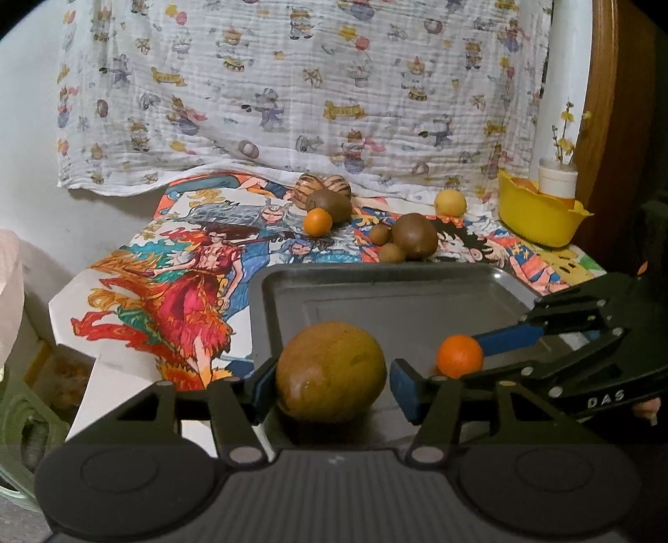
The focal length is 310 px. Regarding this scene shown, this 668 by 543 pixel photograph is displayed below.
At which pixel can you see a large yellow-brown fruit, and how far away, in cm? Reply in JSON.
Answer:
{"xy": [331, 371], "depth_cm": 12.6}

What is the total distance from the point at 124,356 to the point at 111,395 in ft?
0.134

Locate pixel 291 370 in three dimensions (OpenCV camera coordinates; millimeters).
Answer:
(-19, 34, 128)

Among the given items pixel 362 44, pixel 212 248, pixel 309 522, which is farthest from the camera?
pixel 362 44

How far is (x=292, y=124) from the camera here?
452 mm

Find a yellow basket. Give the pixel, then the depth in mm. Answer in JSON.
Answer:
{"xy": [539, 217], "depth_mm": 457}

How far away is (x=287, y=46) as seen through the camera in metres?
0.375

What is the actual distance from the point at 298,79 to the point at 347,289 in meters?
0.364

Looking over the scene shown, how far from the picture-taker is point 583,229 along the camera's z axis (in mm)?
512

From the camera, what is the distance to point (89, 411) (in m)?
0.136

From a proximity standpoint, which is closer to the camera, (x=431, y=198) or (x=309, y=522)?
(x=309, y=522)

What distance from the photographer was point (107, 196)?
44.3 cm

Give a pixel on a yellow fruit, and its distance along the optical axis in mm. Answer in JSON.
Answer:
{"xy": [450, 204], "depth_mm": 493}

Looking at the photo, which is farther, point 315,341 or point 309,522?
point 315,341

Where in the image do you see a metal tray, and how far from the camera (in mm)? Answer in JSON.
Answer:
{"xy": [418, 301], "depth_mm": 286}

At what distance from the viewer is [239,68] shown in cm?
38.4

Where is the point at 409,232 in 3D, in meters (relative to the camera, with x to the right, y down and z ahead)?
(0.083, -0.066, 0.343)

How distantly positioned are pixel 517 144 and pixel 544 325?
544 millimetres

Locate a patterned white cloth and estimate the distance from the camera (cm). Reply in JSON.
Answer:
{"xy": [292, 92], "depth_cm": 42.1}

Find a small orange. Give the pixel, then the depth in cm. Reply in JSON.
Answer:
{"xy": [459, 356], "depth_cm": 19.1}

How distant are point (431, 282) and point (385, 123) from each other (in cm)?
31.9

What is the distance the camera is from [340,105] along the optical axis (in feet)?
1.462

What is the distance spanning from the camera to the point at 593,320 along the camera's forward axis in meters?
0.158
